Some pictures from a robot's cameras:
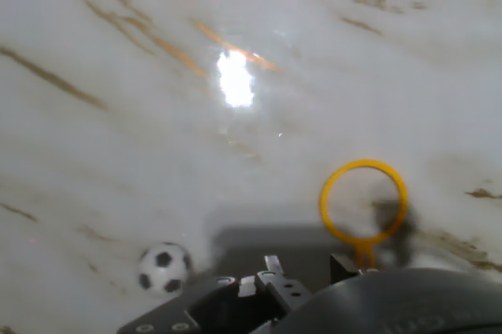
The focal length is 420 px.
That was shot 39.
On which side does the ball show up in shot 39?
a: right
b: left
b
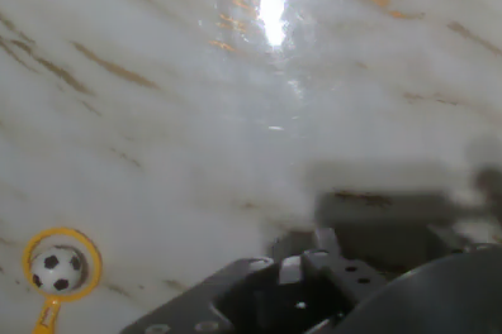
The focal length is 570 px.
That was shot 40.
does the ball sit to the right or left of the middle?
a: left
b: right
a
